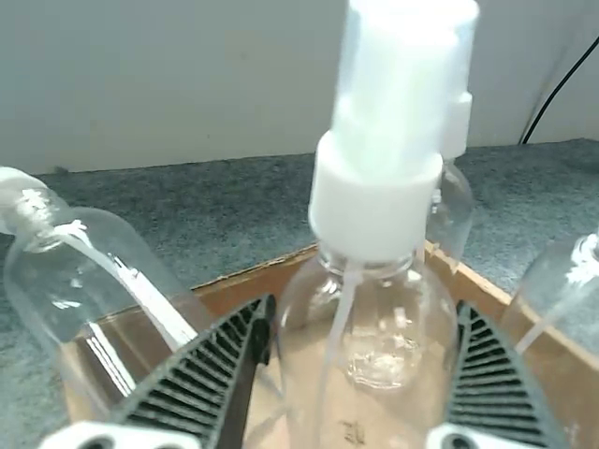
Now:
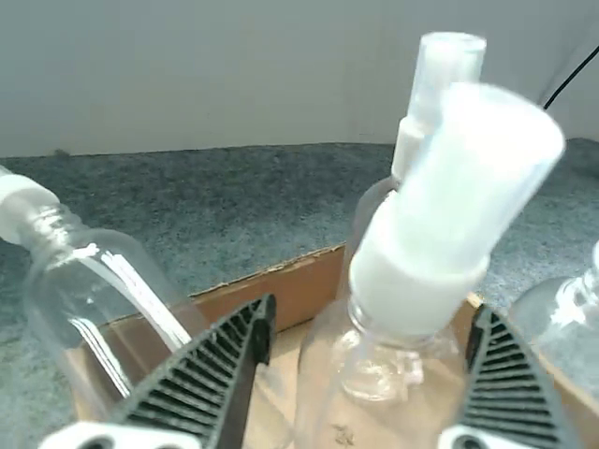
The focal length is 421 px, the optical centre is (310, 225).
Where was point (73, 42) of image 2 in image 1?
[71, 57]
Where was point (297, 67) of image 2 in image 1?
[293, 76]
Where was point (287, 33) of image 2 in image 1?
[282, 42]
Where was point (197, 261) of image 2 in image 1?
[197, 266]
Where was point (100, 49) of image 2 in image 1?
[98, 63]
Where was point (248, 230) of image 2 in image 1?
[249, 235]
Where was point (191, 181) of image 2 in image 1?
[191, 190]
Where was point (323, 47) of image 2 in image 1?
[318, 55]
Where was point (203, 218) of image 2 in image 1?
[204, 225]
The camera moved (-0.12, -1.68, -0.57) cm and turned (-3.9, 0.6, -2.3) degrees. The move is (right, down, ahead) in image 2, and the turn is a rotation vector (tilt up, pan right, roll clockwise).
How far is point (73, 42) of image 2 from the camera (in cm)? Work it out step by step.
Match in image 1: (71, 57)
Lens distortion: small
Without the rotation = (71, 57) rotated by (3.9, -0.6, 2.3) degrees = (65, 12)
Disparity in y = 12 − 42 = -30 px
Pixels from centre = 12 − 225 = -213 px
Depth = (focal length × move down − pixels from centre × move ahead) ÷ disparity = (421 × (-1.68) − (-213) × (-0.57)) ÷ (-30) = (-707.28 − 121.41) ÷ (-30) = -828.69 ÷ (-30) = 27.6 cm
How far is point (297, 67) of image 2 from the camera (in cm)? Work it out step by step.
Match in image 1: (293, 76)
Lens distortion: small
Without the rotation = (293, 76) rotated by (3.9, -0.6, 2.3) degrees = (295, 42)
Disparity in y = 42 − 67 = -25 px
Pixels from centre = 42 − 225 = -183 px
Depth = (focal length × move down − pixels from centre × move ahead) ÷ disparity = (421 × (-1.68) − (-183) × (-0.57)) ÷ (-25) = (-707.28 − 104.31) ÷ (-25) = -811.59 ÷ (-25) = 32.5 cm
